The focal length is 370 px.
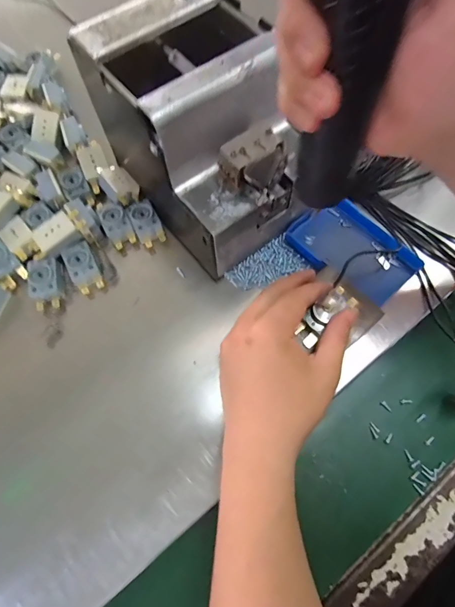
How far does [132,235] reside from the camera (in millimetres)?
367

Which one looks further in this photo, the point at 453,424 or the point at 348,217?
the point at 348,217

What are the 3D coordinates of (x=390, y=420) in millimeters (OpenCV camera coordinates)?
(142, 103, 320)

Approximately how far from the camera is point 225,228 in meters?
0.285

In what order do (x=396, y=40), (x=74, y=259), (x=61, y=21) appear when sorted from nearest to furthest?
1. (x=396, y=40)
2. (x=74, y=259)
3. (x=61, y=21)

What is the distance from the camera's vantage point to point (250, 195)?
0.295 m

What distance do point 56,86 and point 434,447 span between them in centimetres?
54.3

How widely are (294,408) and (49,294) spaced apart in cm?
24.1

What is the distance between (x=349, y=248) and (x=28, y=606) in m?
0.389

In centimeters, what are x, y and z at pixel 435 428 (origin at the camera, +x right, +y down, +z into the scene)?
(18.2, 10.9, 31.8)

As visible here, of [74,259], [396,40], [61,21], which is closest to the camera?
[396,40]

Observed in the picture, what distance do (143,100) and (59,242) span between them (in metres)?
0.163

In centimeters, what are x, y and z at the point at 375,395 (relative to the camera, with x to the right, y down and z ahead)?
(13.3, 8.3, 32.8)

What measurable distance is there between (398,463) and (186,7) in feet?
1.328

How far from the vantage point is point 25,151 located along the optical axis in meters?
0.394

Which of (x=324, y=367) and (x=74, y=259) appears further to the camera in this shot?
(x=74, y=259)

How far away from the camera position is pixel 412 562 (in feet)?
0.911

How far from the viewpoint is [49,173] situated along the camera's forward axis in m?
0.383

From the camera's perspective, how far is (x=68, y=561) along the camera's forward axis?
0.267 metres

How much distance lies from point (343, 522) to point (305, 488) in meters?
0.038

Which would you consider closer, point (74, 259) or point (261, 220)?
point (261, 220)

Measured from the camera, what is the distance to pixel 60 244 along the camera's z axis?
1.144 feet

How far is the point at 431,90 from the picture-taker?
0.148 m
